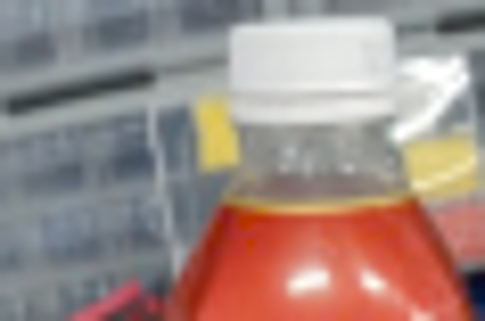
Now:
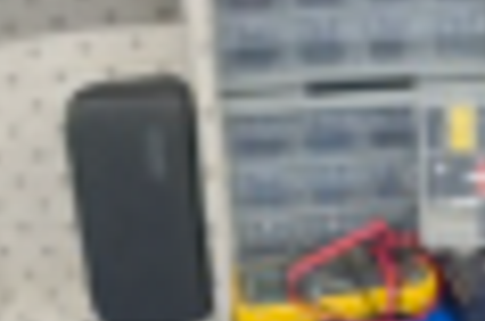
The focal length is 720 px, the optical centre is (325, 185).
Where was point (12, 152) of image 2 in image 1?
out of view
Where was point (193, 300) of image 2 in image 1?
out of view
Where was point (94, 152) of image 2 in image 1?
out of view
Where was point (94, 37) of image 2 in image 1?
out of view
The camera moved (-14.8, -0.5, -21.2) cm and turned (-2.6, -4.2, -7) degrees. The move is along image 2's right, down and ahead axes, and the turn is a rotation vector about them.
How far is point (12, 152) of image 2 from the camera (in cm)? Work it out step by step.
Match in image 1: out of view, so can't triangulate
Estimated depth ~ 62.4 cm
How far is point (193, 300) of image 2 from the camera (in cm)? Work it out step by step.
Match in image 1: out of view, so can't triangulate
Estimated depth ~ 61.1 cm
